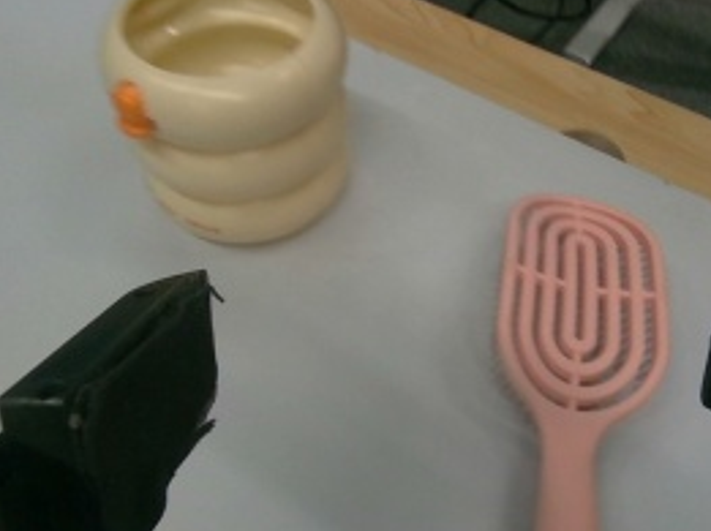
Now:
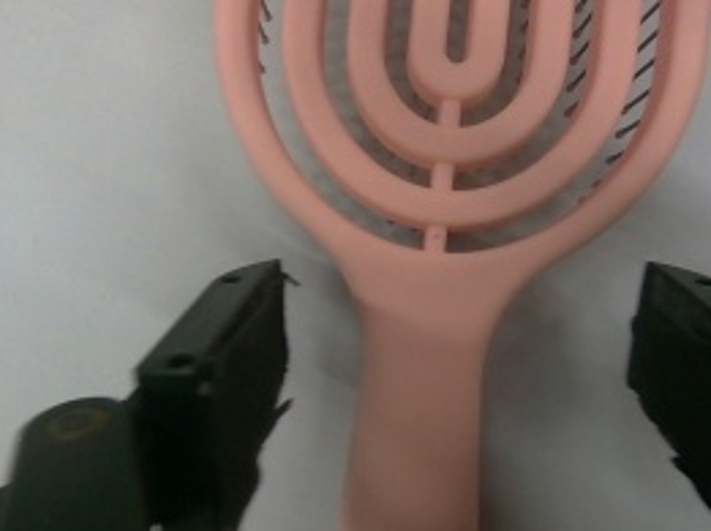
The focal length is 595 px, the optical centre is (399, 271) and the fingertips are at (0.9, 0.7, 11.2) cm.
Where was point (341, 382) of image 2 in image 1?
[520, 488]
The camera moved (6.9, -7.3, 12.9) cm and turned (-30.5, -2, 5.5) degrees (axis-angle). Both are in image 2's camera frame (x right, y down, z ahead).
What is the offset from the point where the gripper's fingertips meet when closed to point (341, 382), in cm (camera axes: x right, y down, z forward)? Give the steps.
In image 1: (520, 488)
Lens distortion: small
Without the rotation = (520, 488) rotated by (30.5, 2, -5.5) degrees = (541, 149)
Disparity in y = 149 − 382 = -233 px
Pixels from centre = 149 − 271 = -122 px
Depth = (focal length × move down − pixels from centre × move ahead) ÷ disparity = (595 × (-7.3) − (-122) × 12.9) ÷ (-233) = (-4343.5 − (-1573.8)) ÷ (-233) = -2769.7 ÷ (-233) = 11.9 cm
Right of the camera = (x − centre x) × depth ÷ focal length = (341 − 399) × 11.9 ÷ 595 = -1.2 cm
Down from the camera = (y − centre y) × depth ÷ focal length = (382 − 271) × 11.9 ÷ 595 = 2.2 cm
From the fingertips = (right, down, depth) − fingertips = (-1.2, 2.2, 11.9) − (0.9, 0.7, 11.2) = (-2.1, 1.5, 0.7) cm
Between the fingers? maybe
